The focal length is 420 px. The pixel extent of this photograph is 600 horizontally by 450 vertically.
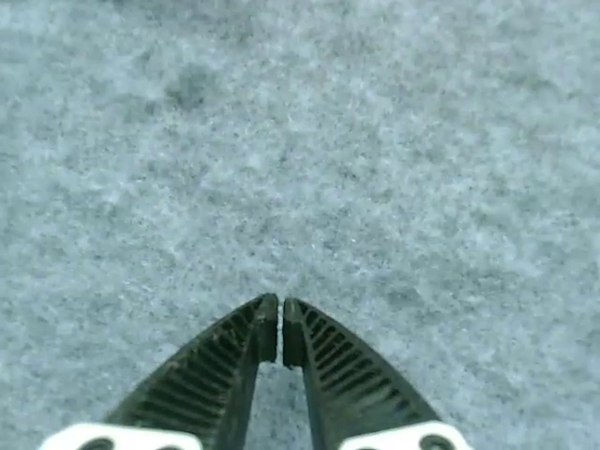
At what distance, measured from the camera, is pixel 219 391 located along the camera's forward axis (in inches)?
3.46

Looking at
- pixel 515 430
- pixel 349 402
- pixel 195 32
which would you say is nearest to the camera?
pixel 349 402

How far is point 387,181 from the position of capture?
0.14 meters

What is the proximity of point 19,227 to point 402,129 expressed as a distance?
0.446 feet

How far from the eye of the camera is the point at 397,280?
5.35 inches

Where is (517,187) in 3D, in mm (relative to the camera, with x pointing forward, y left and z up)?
(139, -68, 12)

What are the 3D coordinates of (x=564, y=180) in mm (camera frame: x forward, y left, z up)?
(138, -83, 15)

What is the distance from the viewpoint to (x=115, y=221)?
14.4 cm

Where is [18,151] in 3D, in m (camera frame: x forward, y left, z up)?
(0.151, 0.104, 0.026)

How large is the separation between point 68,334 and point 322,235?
0.09m

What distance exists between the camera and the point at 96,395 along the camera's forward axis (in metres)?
0.14

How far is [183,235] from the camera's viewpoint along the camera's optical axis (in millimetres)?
142

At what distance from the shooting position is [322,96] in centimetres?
14.7

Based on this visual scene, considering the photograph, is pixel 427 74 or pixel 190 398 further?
pixel 427 74

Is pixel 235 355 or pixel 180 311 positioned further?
pixel 180 311

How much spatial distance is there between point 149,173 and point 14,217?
0.162 ft

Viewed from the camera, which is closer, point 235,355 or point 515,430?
point 235,355

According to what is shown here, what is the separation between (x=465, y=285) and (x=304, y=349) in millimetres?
60

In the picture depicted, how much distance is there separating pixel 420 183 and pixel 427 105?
27 mm

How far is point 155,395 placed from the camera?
0.275 ft

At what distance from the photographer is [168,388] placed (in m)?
0.09

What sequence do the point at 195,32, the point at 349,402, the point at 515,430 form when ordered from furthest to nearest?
the point at 195,32
the point at 515,430
the point at 349,402
